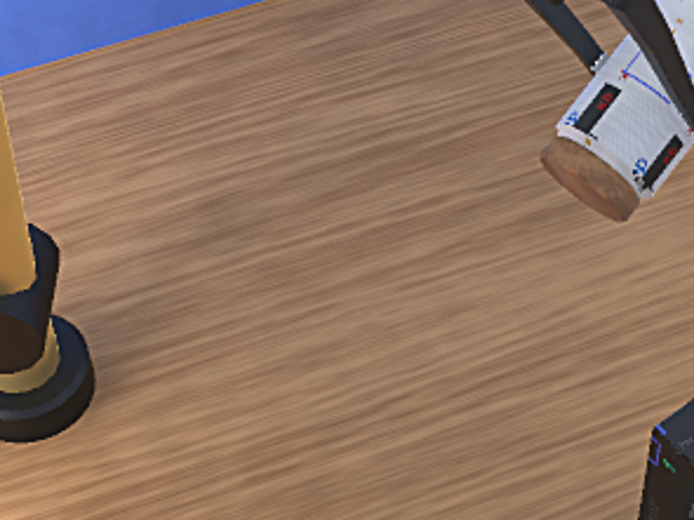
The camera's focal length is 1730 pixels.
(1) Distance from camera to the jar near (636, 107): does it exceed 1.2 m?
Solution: no
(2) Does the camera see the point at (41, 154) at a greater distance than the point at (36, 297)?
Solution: yes
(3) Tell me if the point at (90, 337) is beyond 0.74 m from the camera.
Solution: yes
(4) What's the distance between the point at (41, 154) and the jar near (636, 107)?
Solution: 0.55 m
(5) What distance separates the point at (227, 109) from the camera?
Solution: 1.31 m
